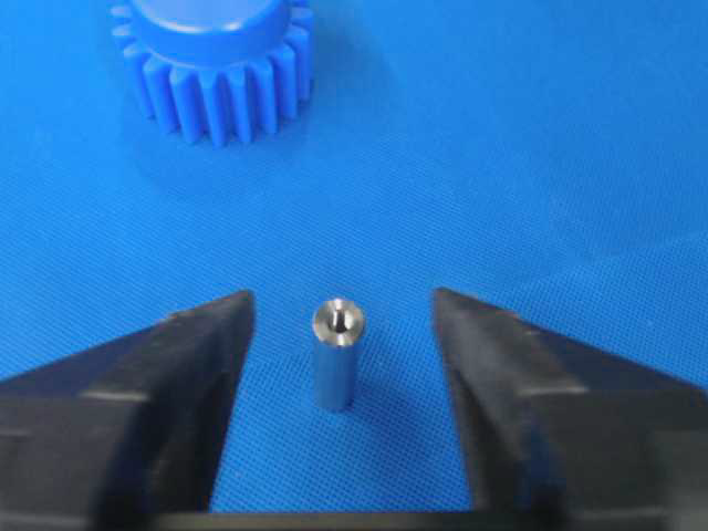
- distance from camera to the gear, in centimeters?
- Approx. 21.9 cm.
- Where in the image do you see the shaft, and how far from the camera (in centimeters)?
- column 334, row 354, 15.8 cm
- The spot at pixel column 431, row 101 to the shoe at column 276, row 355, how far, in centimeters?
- Not visible.
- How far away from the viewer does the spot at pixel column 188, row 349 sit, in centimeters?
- Approx. 11.0 cm.
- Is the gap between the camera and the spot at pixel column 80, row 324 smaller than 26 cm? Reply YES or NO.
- YES.
